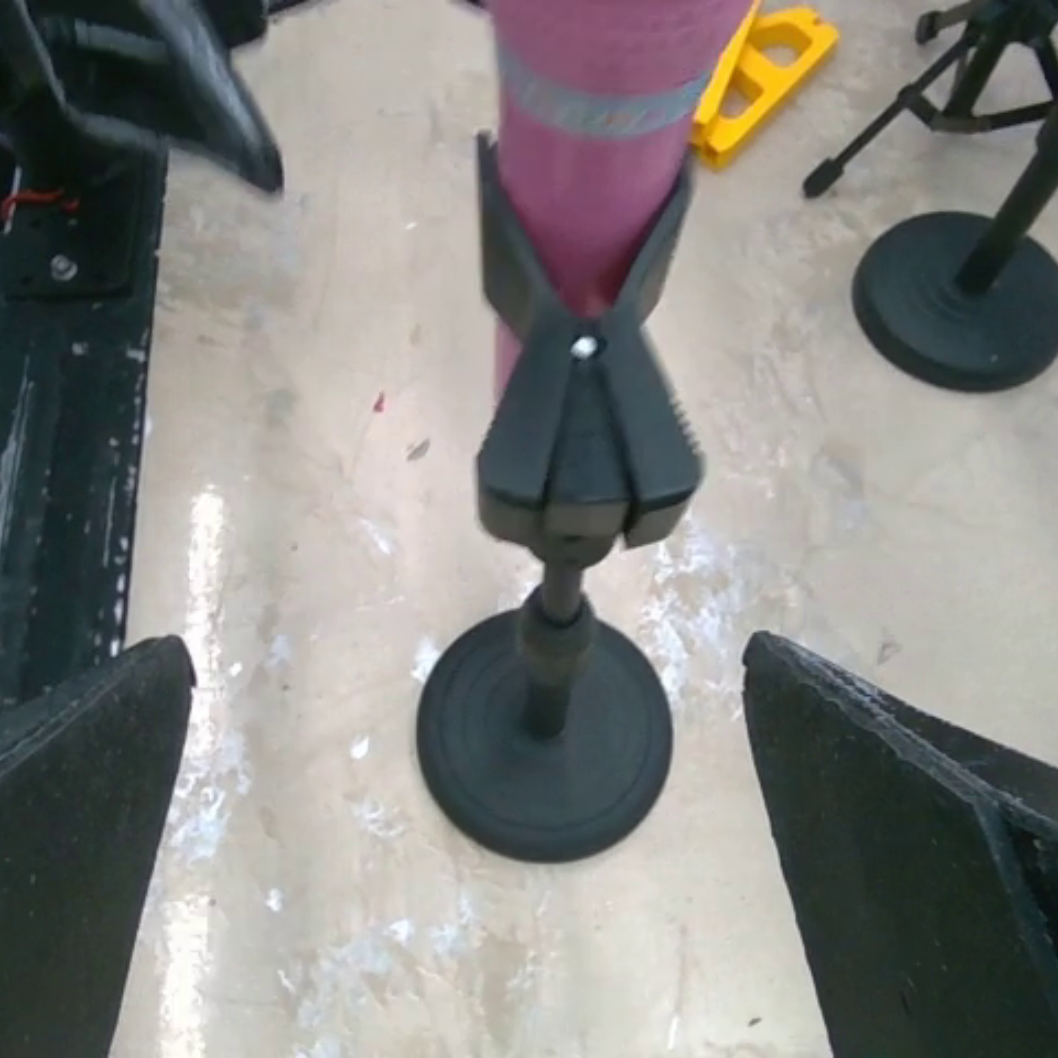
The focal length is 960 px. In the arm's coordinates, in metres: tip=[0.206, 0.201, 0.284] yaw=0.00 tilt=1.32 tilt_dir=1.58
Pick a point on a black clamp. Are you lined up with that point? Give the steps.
Black clamp: pixel (587, 463)
Going straight down, the gripper lands at: (485, 931)
Offset right in the image ≈ 0.021 m
Offset up in the image ≈ 0.042 m
Image right, in the arm's axes = (cos(yaw), sin(yaw)) = (cos(0.00), sin(0.00)) = (1.000, 0.000)
Image up, in the arm's axes = (-sin(yaw), cos(yaw)) = (0.000, 1.000)
Move = offset right · image right + offset up · image up = 0.021 · (1.000, 0.000) + 0.042 · (0.000, 1.000) = (0.021, 0.042) m
Target = tip + move = (0.206, 0.201) + (0.021, 0.042) = (0.227, 0.243) m
Distance to move = √(0.021² + 0.042²) = 0.047 m
Lined up (within 0.02 m)? 0.047 ≥ 0.02, so no
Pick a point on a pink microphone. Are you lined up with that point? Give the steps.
Pink microphone: pixel (607, 60)
Going straight down, the gripper lands at: (485, 931)
Offset right in the image ≈ 0.023 m
Offset up in the image ≈ 0.080 m
Image right, in the arm's axes = (cos(yaw), sin(yaw)) = (cos(0.00), sin(0.00)) = (1.000, 0.000)
Image up, in the arm's axes = (-sin(yaw), cos(yaw)) = (0.000, 1.000)
Move = offset right · image right + offset up · image up = 0.023 · (1.000, 0.000) + 0.080 · (0.000, 1.000) = (0.023, 0.080) m
Target = tip + move = (0.206, 0.201) + (0.023, 0.080) = (0.229, 0.281) m
Distance to move = √(0.023² + 0.080²) = 0.083 m
Lined up (within 0.02 m)? 0.083 ≥ 0.02, so no
